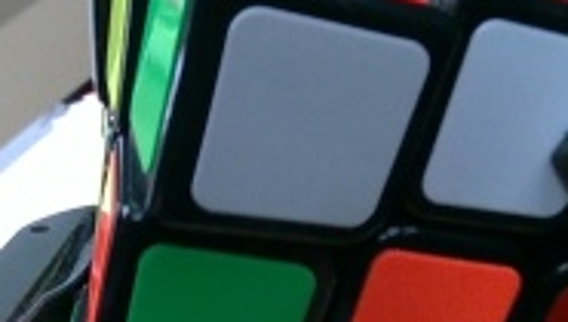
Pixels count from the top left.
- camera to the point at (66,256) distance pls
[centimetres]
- 8.7 cm
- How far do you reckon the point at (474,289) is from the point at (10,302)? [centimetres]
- 5.2 cm
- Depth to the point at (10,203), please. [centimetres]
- 43.4 cm
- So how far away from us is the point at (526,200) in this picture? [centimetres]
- 6.6 cm
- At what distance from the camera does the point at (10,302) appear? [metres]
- 0.074 m
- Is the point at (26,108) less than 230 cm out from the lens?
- Yes
